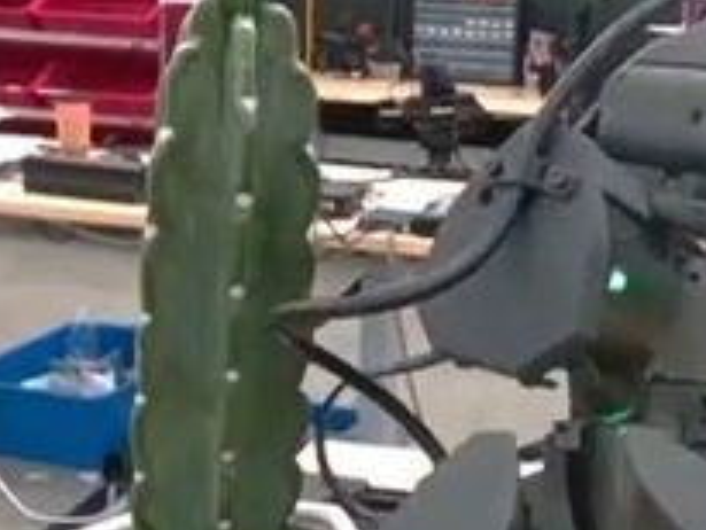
[INFO] the spot at pixel (284,228) camera depth: 399 mm.
[INFO] more remote of the spot at pixel (349,452) and the spot at pixel (8,414): The spot at pixel (8,414).
[INFO] the spot at pixel (566,36) distance to camera: 4610 mm.
[INFO] measured depth of the spot at pixel (239,87): 380 mm.
